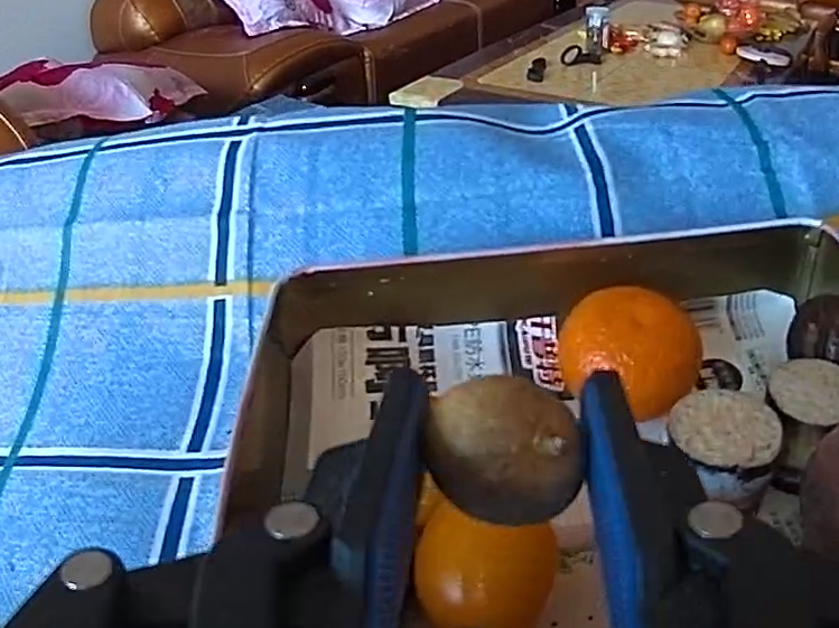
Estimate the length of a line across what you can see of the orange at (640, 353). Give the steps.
Physical span ~ 4.7 cm
Endpoints: (563, 322), (698, 376)
Span in pixels = sqrt((698 - 563)**2 + (376 - 322)**2) = 145 px
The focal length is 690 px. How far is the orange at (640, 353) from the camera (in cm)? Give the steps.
Distance = focal length * physical span / span in pixels = 690 * 4.7 / 145 = 22.4 cm
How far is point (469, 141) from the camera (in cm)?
29.2
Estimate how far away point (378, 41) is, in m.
2.161
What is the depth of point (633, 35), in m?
1.809
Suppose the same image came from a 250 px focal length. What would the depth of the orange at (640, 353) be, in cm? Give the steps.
Distance = focal length * physical span / span in pixels = 250 * 4.7 / 145 = 8.1 cm
